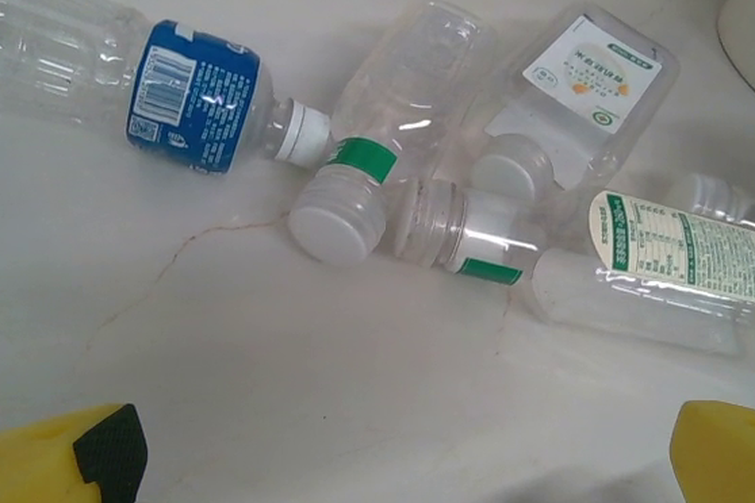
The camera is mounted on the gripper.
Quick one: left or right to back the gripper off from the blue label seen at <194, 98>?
right

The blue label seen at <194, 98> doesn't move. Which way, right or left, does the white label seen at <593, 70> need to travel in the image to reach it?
left

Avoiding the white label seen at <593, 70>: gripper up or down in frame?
down

